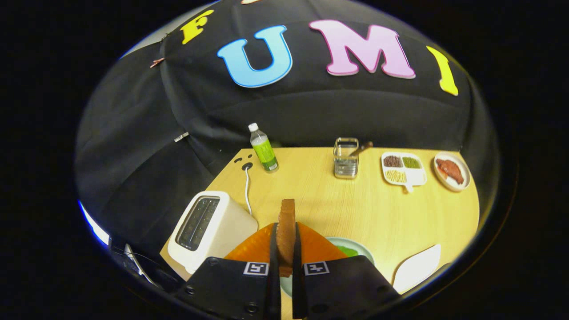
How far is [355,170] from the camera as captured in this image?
415 mm

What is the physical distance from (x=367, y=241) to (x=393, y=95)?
1.810 feet

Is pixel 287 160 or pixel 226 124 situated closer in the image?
pixel 287 160

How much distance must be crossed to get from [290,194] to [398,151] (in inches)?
18.59

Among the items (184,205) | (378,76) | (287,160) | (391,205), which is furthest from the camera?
(184,205)

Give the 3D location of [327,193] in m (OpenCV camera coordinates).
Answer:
(0.116, 0.092, 0.409)

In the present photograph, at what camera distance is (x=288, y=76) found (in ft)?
1.50

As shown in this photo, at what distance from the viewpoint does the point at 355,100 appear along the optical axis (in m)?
0.45

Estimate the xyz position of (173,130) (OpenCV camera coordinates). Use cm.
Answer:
(-69.7, -25.1, 65.9)

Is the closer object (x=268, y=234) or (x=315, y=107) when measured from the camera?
(x=268, y=234)

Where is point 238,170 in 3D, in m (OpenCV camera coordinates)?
(-0.223, 0.025, 0.634)

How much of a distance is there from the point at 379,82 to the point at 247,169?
0.67 meters

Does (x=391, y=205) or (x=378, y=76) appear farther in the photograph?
(x=378, y=76)

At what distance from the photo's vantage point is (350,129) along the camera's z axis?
1.781ft

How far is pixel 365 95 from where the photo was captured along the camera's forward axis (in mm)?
421

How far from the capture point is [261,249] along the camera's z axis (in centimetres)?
8.9

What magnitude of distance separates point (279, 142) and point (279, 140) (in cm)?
1.8

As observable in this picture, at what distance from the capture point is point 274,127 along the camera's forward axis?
655 millimetres

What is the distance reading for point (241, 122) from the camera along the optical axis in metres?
0.69

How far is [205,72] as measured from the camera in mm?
499

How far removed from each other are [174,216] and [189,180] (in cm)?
28.5

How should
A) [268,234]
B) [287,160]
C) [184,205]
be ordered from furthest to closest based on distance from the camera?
[184,205], [287,160], [268,234]

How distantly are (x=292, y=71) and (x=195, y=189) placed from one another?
0.92 meters
